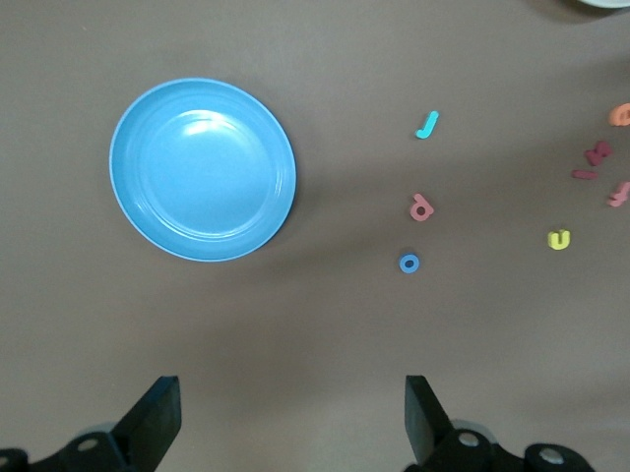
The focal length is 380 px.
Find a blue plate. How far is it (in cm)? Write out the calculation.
Pixel: (202, 162)
Opposite edges: (110, 170), (294, 170)
Size in pixels = 294 - 110 = 184 px
Real size ≈ 19.6 cm
Distance = focal length × real size / size in pixels = 380 × 19.6 / 184 = 40.5 cm
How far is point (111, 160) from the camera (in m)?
0.396
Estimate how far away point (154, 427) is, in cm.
12.6
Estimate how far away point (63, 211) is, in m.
0.435
